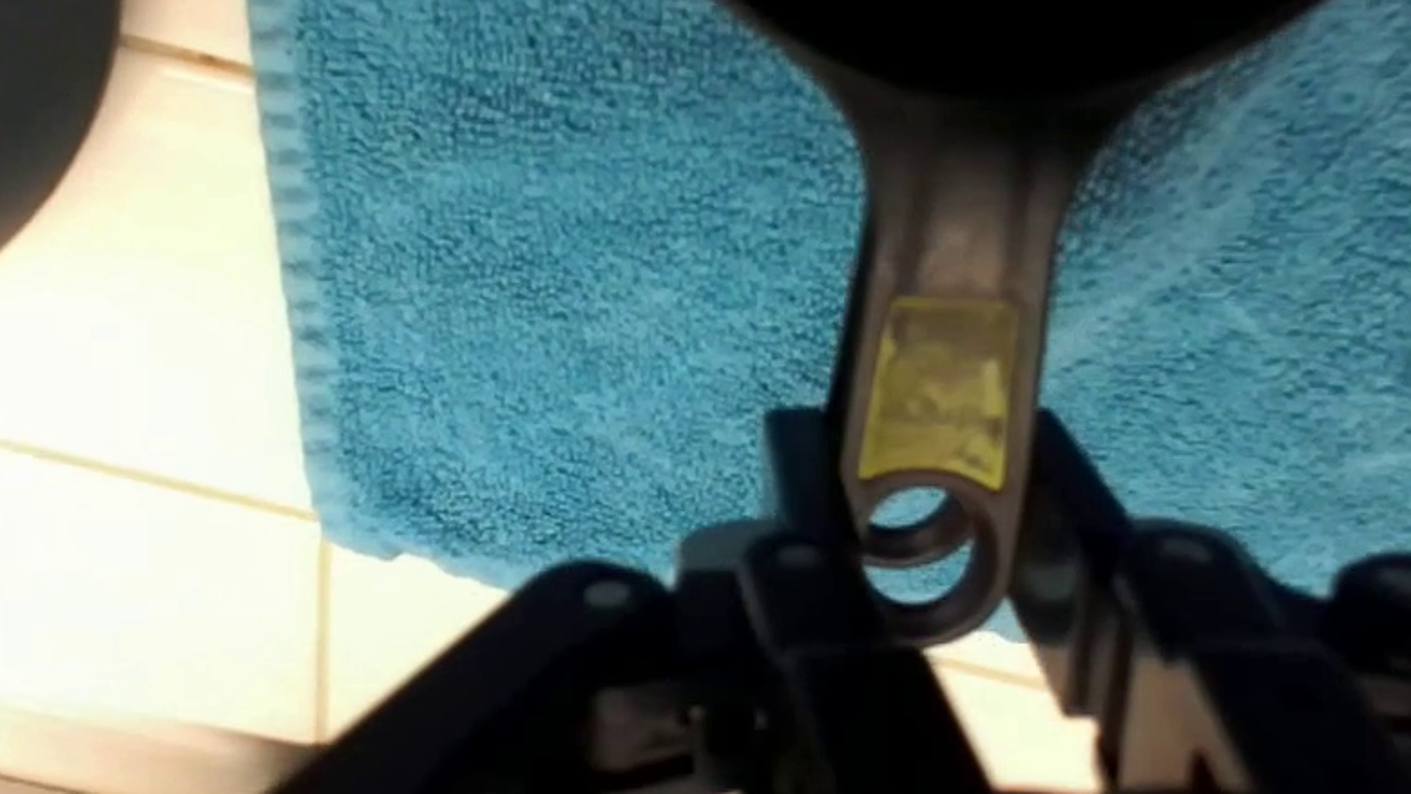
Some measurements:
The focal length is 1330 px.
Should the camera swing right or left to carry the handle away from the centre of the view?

left

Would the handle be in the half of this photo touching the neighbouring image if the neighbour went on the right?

yes

